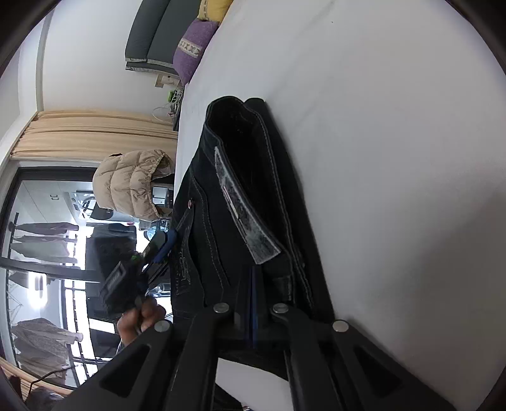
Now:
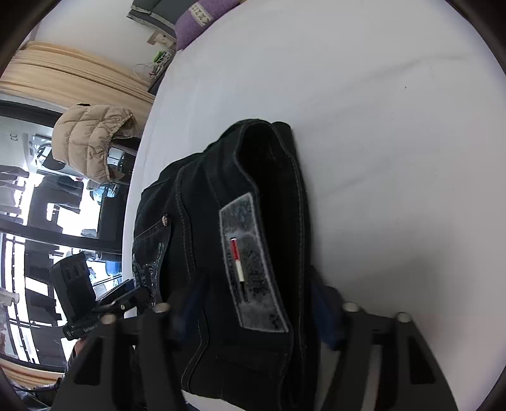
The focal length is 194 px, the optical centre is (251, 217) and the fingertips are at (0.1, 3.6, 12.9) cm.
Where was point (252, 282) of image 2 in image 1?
[241, 214]
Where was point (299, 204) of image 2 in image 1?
[266, 141]
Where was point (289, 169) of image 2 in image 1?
[257, 121]
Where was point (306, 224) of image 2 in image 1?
[276, 154]
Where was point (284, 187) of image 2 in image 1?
[256, 136]
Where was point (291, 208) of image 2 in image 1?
[265, 148]
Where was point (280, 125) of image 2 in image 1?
[253, 100]
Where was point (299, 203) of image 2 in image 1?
[266, 140]
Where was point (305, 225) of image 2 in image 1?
[275, 154]
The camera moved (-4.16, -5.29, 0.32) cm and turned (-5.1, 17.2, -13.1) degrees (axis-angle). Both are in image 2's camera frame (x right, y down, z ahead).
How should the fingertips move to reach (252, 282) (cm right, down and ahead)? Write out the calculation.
In image 1: (241, 214)
Lens distortion: small
Without the rotation = (241, 214) rotated by (5.1, -17.2, 13.1) degrees = (183, 187)
Shift in y = 187 - 282 = -95 px
Pixels from centre = 187 - 217 = -30 px
Depth = (focal length * move down - pixels from centre * move ahead) / shift = (194 * (-5.29) - (-30) * 0.32) / (-95) = (-1026.26 - (-9.6)) / (-95) = -1016.66 / (-95) = 10.7 cm
Right of the camera = (x - centre x) * depth / focal length = (252 - 251) * 10.7 / 194 = 0.1 cm
Down from the camera = (y - centre y) * depth / focal length = (282 - 217) * 10.7 / 194 = 3.6 cm
From the fingertips = (right, down, depth) - fingertips = (0.1, 3.6, 10.7) - (0.1, 3.6, 12.9) = (0.0, 0.0, -2.2) cm
Between the fingers? yes
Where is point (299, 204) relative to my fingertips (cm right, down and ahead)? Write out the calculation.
In image 1: (266, 141)
Lens distortion: small
Without the rotation = (266, 141) rotated by (5.1, -17.2, 13.1) degrees = (227, 118)
Shift in y = 118 - 204 = -86 px
Pixels from centre = 118 - 217 = -99 px
Depth = (focal length * move down - pixels from centre * move ahead) / shift = (194 * (-5.29) - (-99) * 0.32) / (-86) = (-1026.26 - (-31.68)) / (-86) = -994.58 / (-86) = 11.6 cm
Right of the camera = (x - centre x) * depth / focal length = (299 - 251) * 11.6 / 194 = 2.9 cm
Down from the camera = (y - centre y) * depth / focal length = (204 - 217) * 11.6 / 194 = -0.8 cm
From the fingertips = (right, down, depth) - fingertips = (2.9, -0.8, 11.6) - (0.1, 3.6, 12.9) = (2.8, -4.4, -1.3) cm
Between the fingers? no
